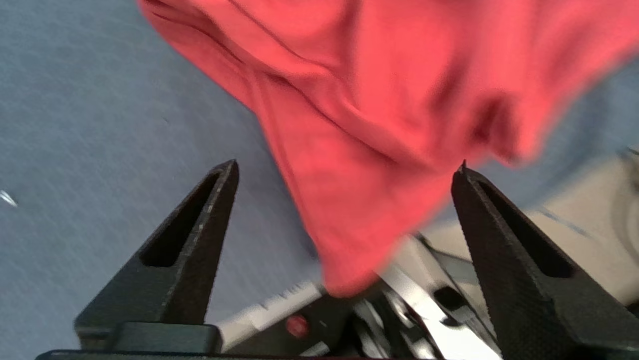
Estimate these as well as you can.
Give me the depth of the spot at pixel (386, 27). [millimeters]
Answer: 124
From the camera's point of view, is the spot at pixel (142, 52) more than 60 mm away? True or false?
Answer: True.
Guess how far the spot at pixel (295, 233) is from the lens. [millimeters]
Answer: 177
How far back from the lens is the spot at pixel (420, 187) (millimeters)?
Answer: 156
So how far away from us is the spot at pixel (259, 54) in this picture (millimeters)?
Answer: 122
